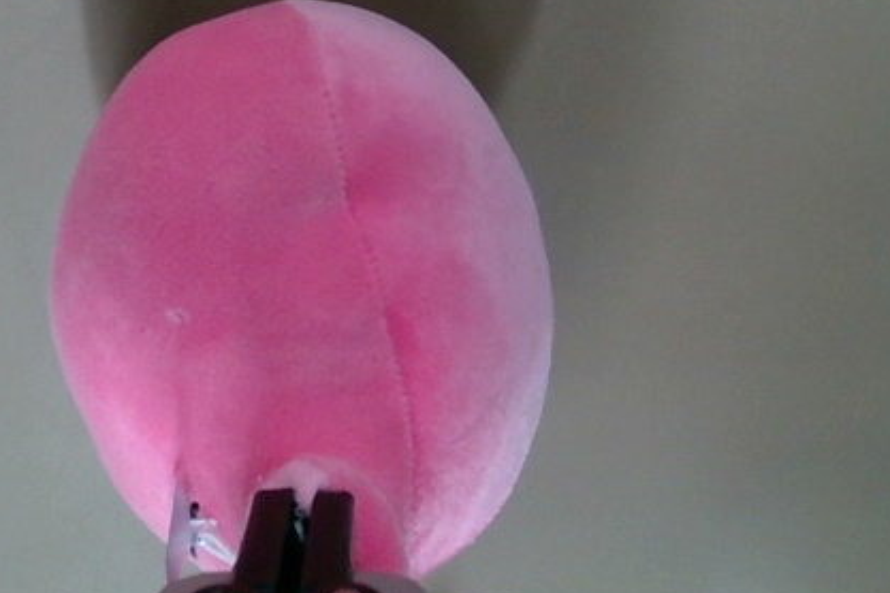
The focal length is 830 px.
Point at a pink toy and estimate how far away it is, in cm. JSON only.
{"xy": [302, 293], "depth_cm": 16.4}
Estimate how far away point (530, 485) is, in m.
0.49
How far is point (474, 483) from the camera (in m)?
0.17
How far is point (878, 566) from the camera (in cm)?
62.1
